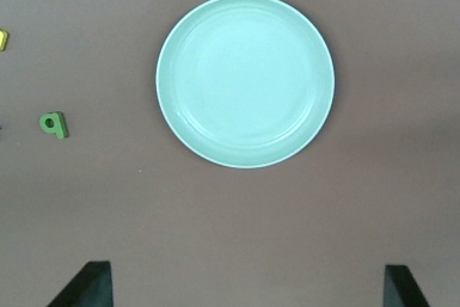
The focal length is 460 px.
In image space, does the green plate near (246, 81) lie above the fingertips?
Yes.
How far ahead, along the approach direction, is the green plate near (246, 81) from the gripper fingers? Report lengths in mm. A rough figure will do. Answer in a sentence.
It's 380 mm.
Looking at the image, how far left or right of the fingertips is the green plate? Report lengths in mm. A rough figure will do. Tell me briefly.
Approximately 27 mm to the left.
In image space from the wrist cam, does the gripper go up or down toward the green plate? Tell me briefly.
Up, in its own frame.
